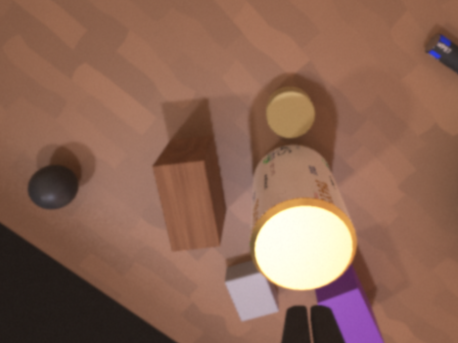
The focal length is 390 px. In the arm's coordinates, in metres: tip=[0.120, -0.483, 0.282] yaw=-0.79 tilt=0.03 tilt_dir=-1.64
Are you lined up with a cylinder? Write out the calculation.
Cylinder: at (290, 111)
Where the gripper would land: (278, 111)
Gap right in the picture ≈ 0.009 m
Gap up in the picture ≈ -0.001 m
Picture right, in the arm's axes = (cos(yaw), sin(yaw)) = (cos(-0.79), sin(-0.79)) = (0.704, -0.710)
Picture up, in the arm's axes = (-sin(yaw), cos(yaw)) = (0.710, 0.704)
Move = gap right × picture right + gap up × picture up = 0.009 × (0.704, -0.710) + (-0.001) × (0.710, 0.704) = (0.006, -0.007) m
New position = tip + move = (0.120, -0.483) + (0.006, -0.007) = (0.126, -0.490) m
Distance to move = √(0.006² + (-0.007)²) = 0.009 m
Lined up (within 0.02 m)? 0.009 < 0.02, so yes
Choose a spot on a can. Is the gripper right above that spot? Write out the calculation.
Can: at (298, 220)
Where the gripper would land: (278, 111)
Gap right in the picture ≈ 0.009 m
Gap up in the picture ≈ -0.052 m
Picture right, in the arm's axes = (cos(yaw), sin(yaw)) = (cos(-0.79), sin(-0.79)) = (0.704, -0.710)
Picture up, in the arm's axes = (-sin(yaw), cos(yaw)) = (0.710, 0.704)
Move = gap right × picture right + gap up × picture up = 0.009 × (0.704, -0.710) + (-0.052) × (0.710, 0.704) = (-0.031, -0.043) m
New position = tip + move = (0.120, -0.483) + (-0.031, -0.043) = (0.089, -0.526) m
Distance to move = √((-0.031)² + (-0.043)²) = 0.053 m
Lined up (within 0.02 m)? 0.053 ≥ 0.02, so no
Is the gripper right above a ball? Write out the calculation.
Ball: at (53, 187)
Where the gripper would land: (278, 111)
Gap right in the picture ≈ -0.191 m
Gap up in the picture ≈ -0.060 m
Picture right, in the arm's axes = (cos(yaw), sin(yaw)) = (cos(-0.79), sin(-0.79)) = (0.704, -0.710)
Picture up, in the arm's axes = (-sin(yaw), cos(yaw)) = (0.710, 0.704)
Move = gap right × picture right + gap up × picture up = -0.191 × (0.704, -0.710) + (-0.060) × (0.710, 0.704) = (-0.177, 0.093) m
New position = tip + move = (0.120, -0.483) + (-0.177, 0.093) = (-0.057, -0.390) m
Distance to move = √((-0.177)² + 0.093²) = 0.200 m
Lined up (within 0.02 m)? 0.200 ≥ 0.02, so no
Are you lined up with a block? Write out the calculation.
Block: at (191, 192)
Where the gripper would land: (278, 111)
Gap right in the picture ≈ -0.070 m
Gap up in the picture ≈ -0.054 m
Picture right, in the arm's axes = (cos(yaw), sin(yaw)) = (cos(-0.79), sin(-0.79)) = (0.704, -0.710)
Picture up, in the arm's axes = (-sin(yaw), cos(yaw)) = (0.710, 0.704)
Move = gap right × picture right + gap up × picture up = -0.070 × (0.704, -0.710) + (-0.054) × (0.710, 0.704) = (-0.088, 0.012) m
New position = tip + move = (0.120, -0.483) + (-0.088, 0.012) = (0.032, -0.471) m
Distance to move = √((-0.088)² + 0.012²) = 0.089 m
Lined up (within 0.02 m)? 0.089 ≥ 0.02, so no
